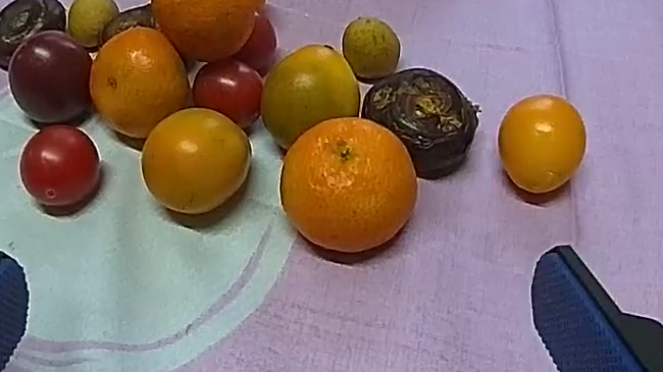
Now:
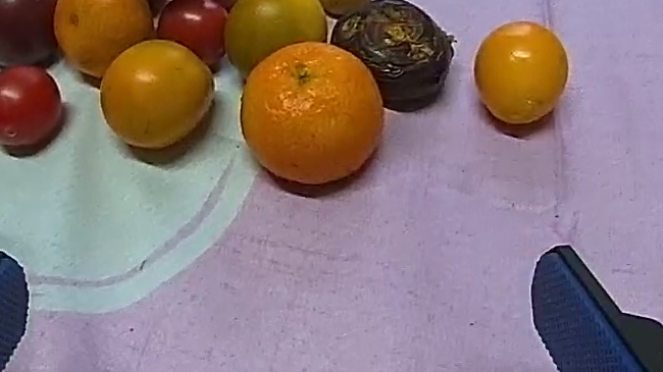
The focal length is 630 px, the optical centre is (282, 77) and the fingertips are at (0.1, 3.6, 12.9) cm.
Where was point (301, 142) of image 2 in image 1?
[343, 218]
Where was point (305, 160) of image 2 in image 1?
[345, 233]
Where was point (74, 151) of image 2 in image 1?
[114, 214]
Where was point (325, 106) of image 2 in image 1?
[367, 184]
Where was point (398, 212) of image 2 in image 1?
[428, 281]
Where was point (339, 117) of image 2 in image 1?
[379, 195]
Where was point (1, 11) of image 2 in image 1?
[35, 68]
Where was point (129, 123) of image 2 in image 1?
[172, 192]
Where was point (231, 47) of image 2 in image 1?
[267, 115]
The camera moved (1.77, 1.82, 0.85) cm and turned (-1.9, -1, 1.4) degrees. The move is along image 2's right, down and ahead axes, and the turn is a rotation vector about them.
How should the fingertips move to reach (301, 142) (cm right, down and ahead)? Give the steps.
In image 1: (343, 218)
Lens distortion: small
Without the rotation = (343, 218) rotated by (1.9, 1, -1.4) degrees = (357, 195)
Shift in x = 357 - 301 = 56 px
Pixels from centre = 357 - 282 = 75 px
Depth = (focal length * move right - pixels from centre * move ahead) / shift = (630 * 1.77 - 75 * 0.85) / 56 = (1115.1 - 63.75) / 56 = 1051.35 / 56 = 18.8 cm
Right of the camera = (x - centre x) * depth / focal length = (301 - 282) * 18.8 / 630 = 0.6 cm
Down from the camera = (y - centre y) * depth / focal length = (142 - 77) * 18.8 / 630 = 1.9 cm
Offset = (right, down, depth) - fingertips = (0.6, 1.9, 18.8) - (0.1, 3.6, 12.9) = (0.5, -1.7, 5.9) cm
Would closing now pinch that exact spot? no
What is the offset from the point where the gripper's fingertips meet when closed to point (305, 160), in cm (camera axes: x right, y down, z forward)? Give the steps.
In image 1: (345, 233)
Lens distortion: small
Without the rotation = (345, 233) rotated by (1.9, 1, -1.4) degrees = (359, 210)
Shift in x = 359 - 305 = 54 px
Pixels from centre = 359 - 282 = 77 px
Depth = (focal length * move right - pixels from centre * move ahead) / shift = (630 * 1.77 - 77 * 0.85) / 54 = (1115.1 - 65.45) / 54 = 1049.65 / 54 = 19.4 cm
Right of the camera = (x - centre x) * depth / focal length = (305 - 282) * 19.4 / 630 = 0.7 cm
Down from the camera = (y - centre y) * depth / focal length = (160 - 77) * 19.4 / 630 = 2.6 cm
Offset = (right, down, depth) - fingertips = (0.7, 2.6, 19.4) - (0.1, 3.6, 12.9) = (0.6, -1.0, 6.5) cm
Would closing now pinch that exact spot? no
